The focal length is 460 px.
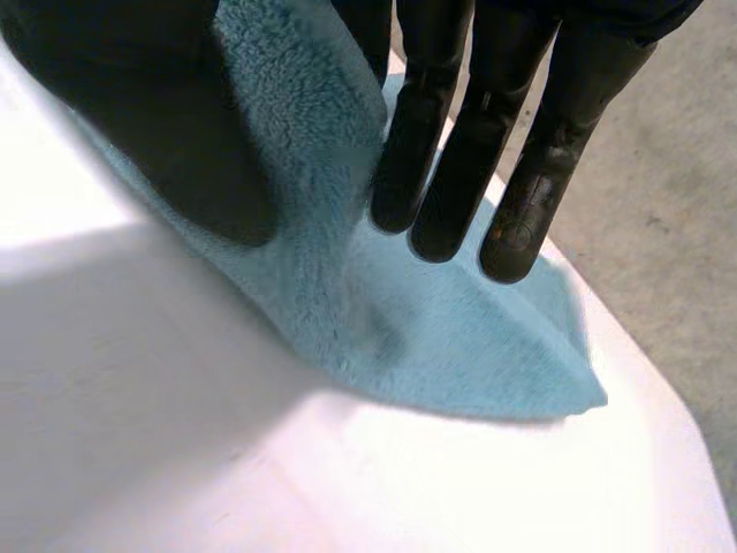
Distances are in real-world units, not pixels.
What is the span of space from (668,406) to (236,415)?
547 mm

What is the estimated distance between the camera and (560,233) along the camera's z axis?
0.60 m

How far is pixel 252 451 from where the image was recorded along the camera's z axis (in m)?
0.14

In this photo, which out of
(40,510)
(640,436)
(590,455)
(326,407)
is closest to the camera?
(40,510)

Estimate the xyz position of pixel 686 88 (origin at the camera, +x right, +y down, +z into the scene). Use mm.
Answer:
(356, -204, 496)

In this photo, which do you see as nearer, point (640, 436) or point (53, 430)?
point (53, 430)

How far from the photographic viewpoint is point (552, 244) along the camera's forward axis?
0.59 metres

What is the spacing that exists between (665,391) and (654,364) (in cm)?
4.9

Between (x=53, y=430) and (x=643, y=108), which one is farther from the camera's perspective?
(x=643, y=108)

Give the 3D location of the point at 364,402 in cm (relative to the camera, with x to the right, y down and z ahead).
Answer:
(0.0, 5.1, 17.8)

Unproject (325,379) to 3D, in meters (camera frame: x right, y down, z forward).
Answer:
(-0.015, 0.040, 0.170)

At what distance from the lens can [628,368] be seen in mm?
489

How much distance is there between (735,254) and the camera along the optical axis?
51.6cm

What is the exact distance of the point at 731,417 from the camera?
0.56 m

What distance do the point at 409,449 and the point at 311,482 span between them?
50 mm

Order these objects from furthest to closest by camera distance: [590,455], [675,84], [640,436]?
[675,84] > [640,436] > [590,455]

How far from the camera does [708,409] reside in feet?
1.88

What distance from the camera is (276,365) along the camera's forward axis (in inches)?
6.22

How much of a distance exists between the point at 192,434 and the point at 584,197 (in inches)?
22.48

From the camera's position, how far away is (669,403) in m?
0.52

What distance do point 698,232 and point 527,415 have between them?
422 millimetres

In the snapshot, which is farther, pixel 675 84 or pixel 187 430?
pixel 675 84

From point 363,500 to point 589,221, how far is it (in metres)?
0.53
